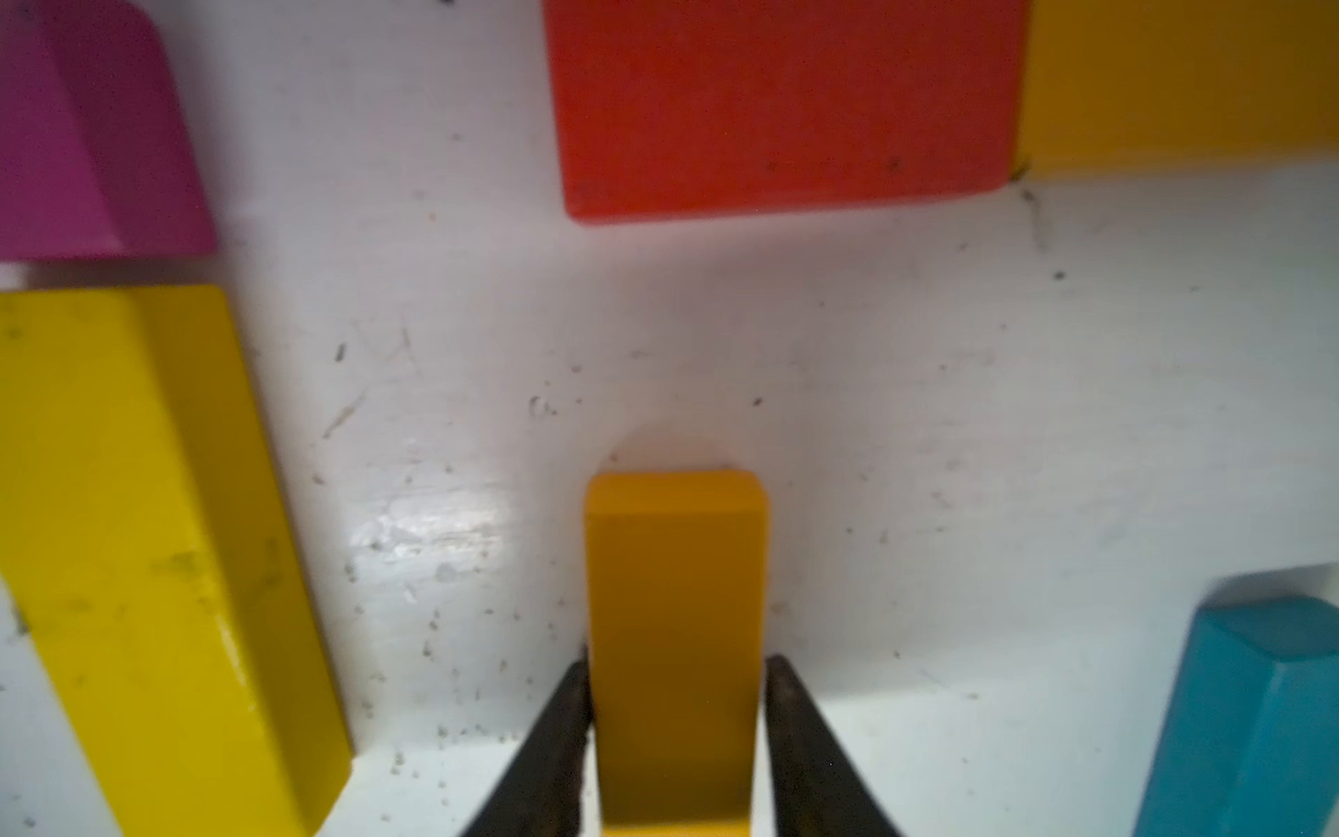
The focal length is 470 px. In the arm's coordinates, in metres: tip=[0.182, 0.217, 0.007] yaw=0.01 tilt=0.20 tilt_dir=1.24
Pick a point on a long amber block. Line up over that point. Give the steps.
Long amber block: pixel (674, 579)
Going straight down, the gripper lands at: (670, 683)
Offset right in the picture ≈ -0.001 m
Offset up in the picture ≈ 0.032 m
Picture right, in the arm's axes = (cos(yaw), sin(yaw)) = (cos(0.01), sin(0.01)) = (1.000, 0.010)
Picture up, in the arm's axes = (-sin(yaw), cos(yaw)) = (-0.010, 1.000)
Move = offset right * picture right + offset up * picture up = -0.001 * (1.000, 0.010) + 0.032 * (-0.010, 1.000) = (-0.001, 0.032) m
New position = tip + move = (0.182, 0.217) + (-0.001, 0.032) = (0.181, 0.249) m
Length of the move = sqrt((-0.001)^2 + 0.032^2) = 0.032 m
Already lined up (within 0.02 m)? 0.032 >= 0.02, so no
